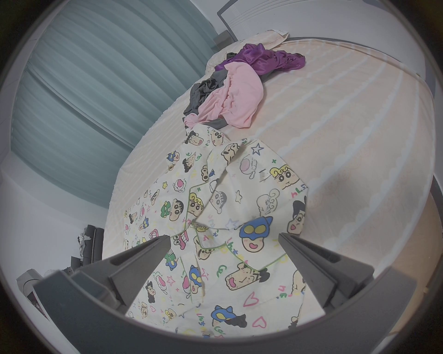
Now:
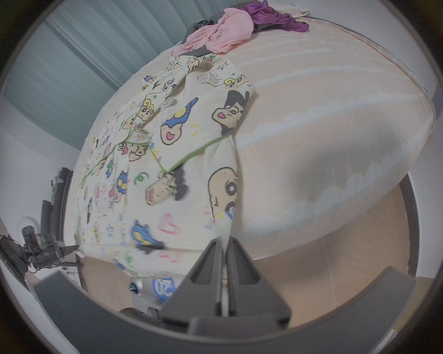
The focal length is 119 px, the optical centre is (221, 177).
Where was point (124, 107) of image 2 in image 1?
[155, 186]
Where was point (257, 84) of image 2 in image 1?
[305, 179]
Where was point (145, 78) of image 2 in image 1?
[168, 156]
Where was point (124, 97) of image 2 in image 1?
[146, 168]
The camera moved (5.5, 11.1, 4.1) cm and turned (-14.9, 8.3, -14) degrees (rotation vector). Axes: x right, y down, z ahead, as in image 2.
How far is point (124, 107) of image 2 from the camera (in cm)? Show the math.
Match in image 1: (155, 186)
Lens distortion: too large to triangulate
Estimated depth ≈ 29.3 cm
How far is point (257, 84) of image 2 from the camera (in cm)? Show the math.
Match in image 1: (305, 179)
Lens distortion: too large to triangulate
Estimated depth ≈ 12.9 cm
